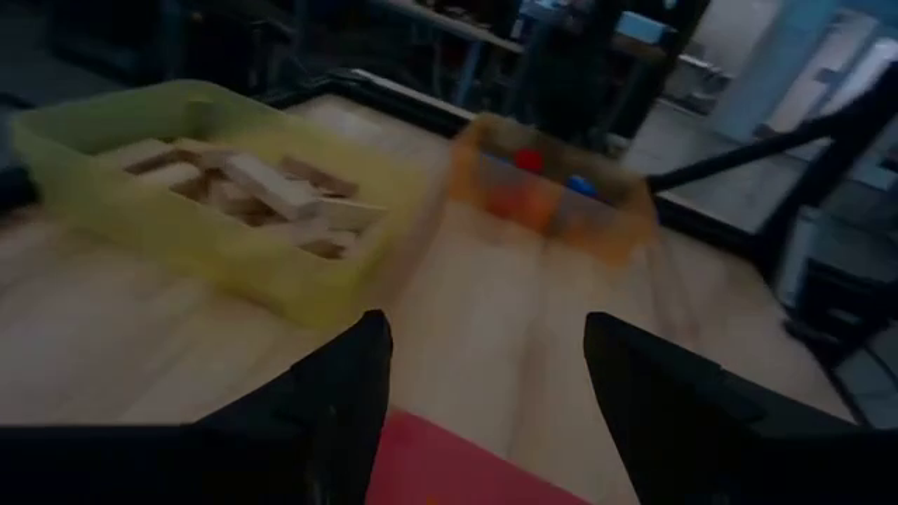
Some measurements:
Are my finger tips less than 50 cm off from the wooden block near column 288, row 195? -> yes
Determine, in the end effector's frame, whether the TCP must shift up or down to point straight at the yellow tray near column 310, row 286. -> down
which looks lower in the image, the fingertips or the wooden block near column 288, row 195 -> the fingertips
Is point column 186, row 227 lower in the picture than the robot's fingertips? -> no
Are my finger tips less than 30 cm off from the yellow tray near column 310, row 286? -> yes
